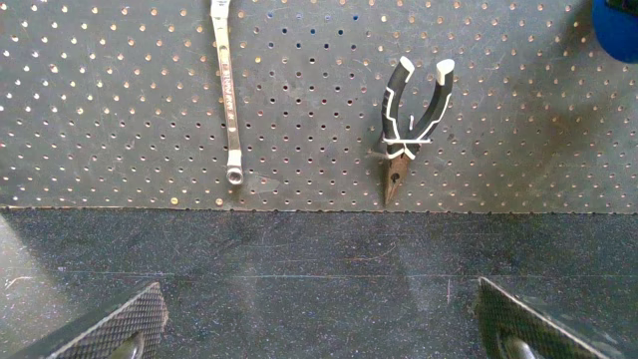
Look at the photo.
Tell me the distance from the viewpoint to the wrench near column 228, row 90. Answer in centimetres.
roughly 30.6 cm

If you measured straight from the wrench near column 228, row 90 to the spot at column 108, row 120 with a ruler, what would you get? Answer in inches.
roughly 5.3 in

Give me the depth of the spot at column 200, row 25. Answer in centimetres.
roughly 29.1 cm

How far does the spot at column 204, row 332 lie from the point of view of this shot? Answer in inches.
roughly 9.7 in

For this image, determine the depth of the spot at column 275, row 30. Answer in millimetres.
roughly 295 mm

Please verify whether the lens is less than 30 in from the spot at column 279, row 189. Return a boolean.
true

